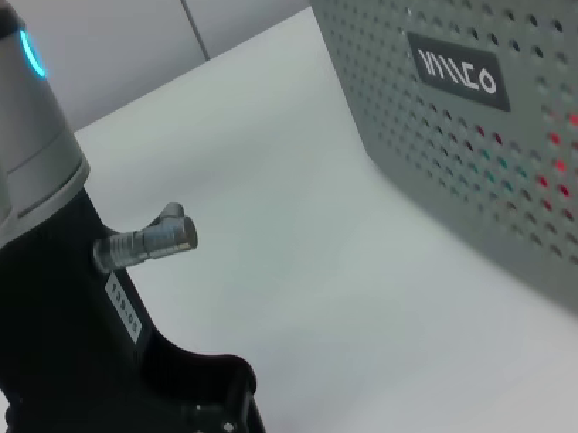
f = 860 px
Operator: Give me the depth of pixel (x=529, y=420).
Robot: 307 mm
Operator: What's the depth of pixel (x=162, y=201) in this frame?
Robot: 528 mm
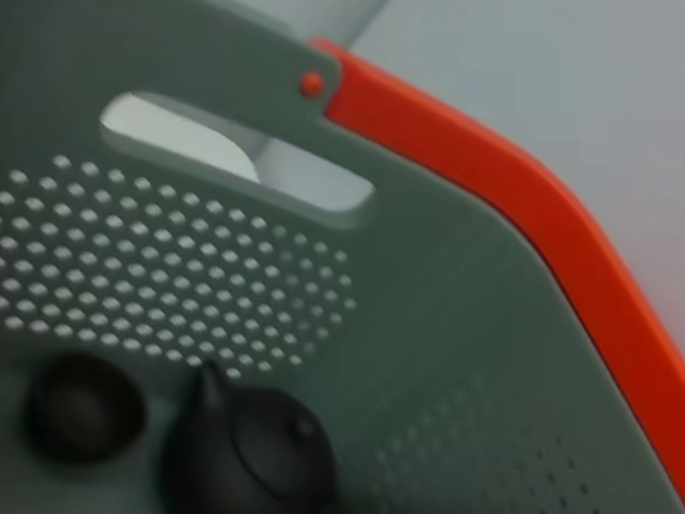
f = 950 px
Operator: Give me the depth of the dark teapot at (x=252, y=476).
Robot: 366 mm
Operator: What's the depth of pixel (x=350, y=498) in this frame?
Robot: 431 mm
